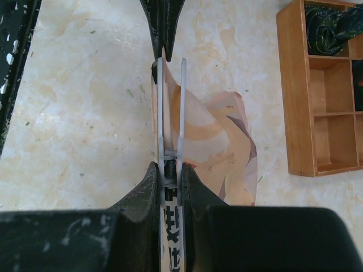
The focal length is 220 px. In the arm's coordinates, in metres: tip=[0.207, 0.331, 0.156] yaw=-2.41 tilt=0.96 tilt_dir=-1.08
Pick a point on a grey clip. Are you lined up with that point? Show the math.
Grey clip: at (160, 108)
Where the gripper would land if it went straight down: (175, 167)
Error right in the image ≈ -0.013 m
Error up in the image ≈ 0.038 m
Image right, in the arm's axes = (cos(yaw), sin(yaw)) = (cos(-2.41), sin(-2.41)) = (-0.744, -0.668)
Image up, in the arm's axes = (-sin(yaw), cos(yaw)) = (0.668, -0.744)
Move = error right · image right + error up · image up = -0.013 · (-0.744, -0.668) + 0.038 · (0.668, -0.744) = (0.035, -0.020) m
Target = tip + move = (0.207, 0.331) + (0.035, -0.020) = (0.242, 0.311) m
Distance to move = √(0.035² + (-0.020)²) = 0.040 m
Lined up (within 0.02 m)? 0.040 ≥ 0.02, so no
